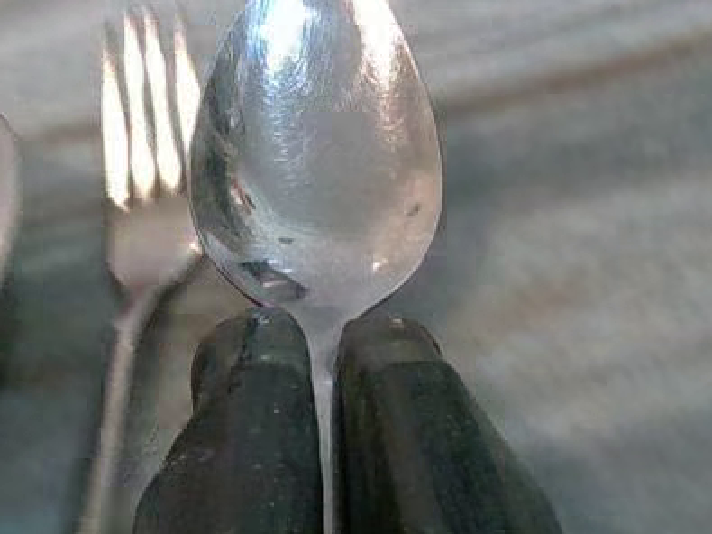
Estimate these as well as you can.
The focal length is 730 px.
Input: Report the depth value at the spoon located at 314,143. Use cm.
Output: 12.2 cm
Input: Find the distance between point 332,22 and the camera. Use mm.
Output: 124 mm
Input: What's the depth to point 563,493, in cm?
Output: 8.2 cm
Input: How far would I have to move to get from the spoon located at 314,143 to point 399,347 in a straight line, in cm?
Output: 4.4 cm
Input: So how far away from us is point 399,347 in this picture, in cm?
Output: 9.3 cm
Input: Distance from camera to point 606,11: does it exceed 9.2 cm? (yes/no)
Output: yes
